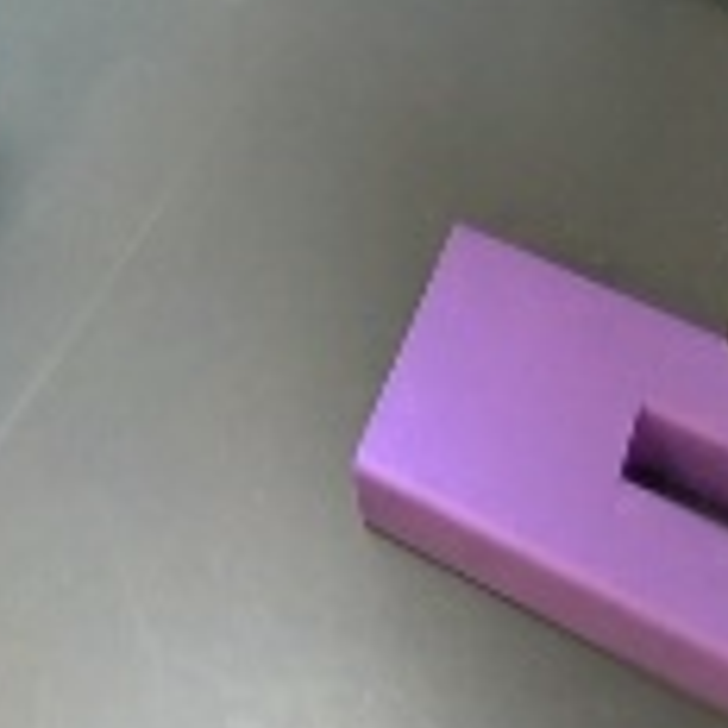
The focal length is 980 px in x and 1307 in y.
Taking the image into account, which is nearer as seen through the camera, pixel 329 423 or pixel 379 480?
pixel 379 480

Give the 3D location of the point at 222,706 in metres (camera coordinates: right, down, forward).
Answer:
(-0.027, 0.051, 0.204)

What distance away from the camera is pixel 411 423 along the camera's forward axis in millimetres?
202

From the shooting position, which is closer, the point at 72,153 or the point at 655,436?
the point at 655,436

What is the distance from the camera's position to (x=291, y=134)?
266mm

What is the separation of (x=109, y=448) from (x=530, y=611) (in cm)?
9.8

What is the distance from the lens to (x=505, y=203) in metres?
0.249

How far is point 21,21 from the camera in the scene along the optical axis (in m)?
0.294

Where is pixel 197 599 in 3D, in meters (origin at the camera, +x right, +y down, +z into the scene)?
(-0.034, 0.036, 0.214)

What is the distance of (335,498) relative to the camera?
0.721ft

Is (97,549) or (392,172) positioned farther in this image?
(392,172)

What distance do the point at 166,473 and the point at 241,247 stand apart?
0.049 meters

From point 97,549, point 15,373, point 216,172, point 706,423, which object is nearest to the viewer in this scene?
point 706,423

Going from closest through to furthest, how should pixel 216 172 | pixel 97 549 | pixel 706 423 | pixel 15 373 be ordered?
1. pixel 706 423
2. pixel 97 549
3. pixel 15 373
4. pixel 216 172

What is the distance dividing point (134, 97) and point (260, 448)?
0.311 feet

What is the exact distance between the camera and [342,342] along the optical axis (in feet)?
0.777

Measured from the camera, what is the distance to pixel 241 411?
232 mm

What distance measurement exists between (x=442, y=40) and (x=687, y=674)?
150 millimetres

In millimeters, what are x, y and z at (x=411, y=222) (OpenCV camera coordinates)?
(12, -27, 249)

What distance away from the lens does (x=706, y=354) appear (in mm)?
201

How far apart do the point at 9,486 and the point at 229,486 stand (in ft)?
0.160

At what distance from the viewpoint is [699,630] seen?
6.98 inches
